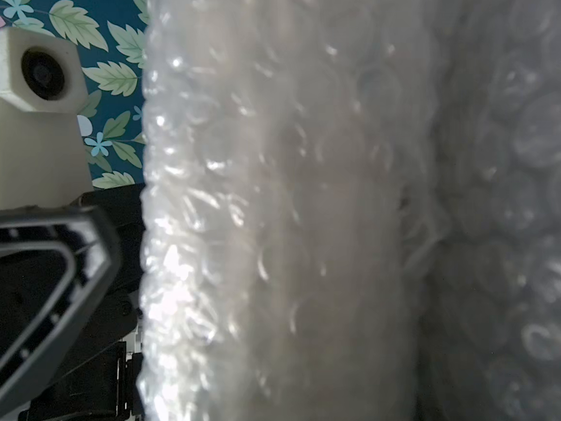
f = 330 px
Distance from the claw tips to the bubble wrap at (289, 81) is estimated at 0.085 meters.
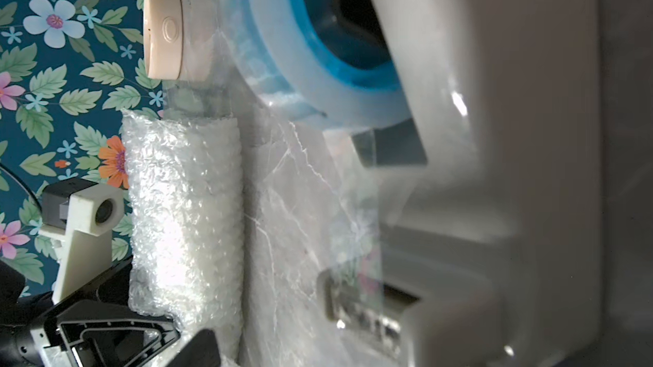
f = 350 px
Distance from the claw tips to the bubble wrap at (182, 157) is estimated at 0.164 meters.
